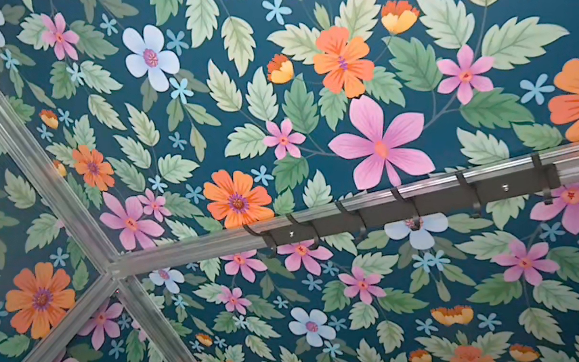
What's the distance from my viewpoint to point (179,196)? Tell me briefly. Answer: In camera coordinates, point (179,196) has a depth of 75.6 cm.
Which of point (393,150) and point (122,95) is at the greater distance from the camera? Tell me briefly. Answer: Of the pair point (393,150) and point (122,95), the one farther out is point (122,95).
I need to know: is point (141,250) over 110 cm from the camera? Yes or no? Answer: No
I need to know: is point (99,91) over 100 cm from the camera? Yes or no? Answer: No
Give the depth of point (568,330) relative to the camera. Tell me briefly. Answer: From the lens, point (568,330) is about 63.8 cm away.
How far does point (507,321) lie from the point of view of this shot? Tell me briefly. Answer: Seen from the camera, point (507,321) lies at a depth of 66.8 cm.
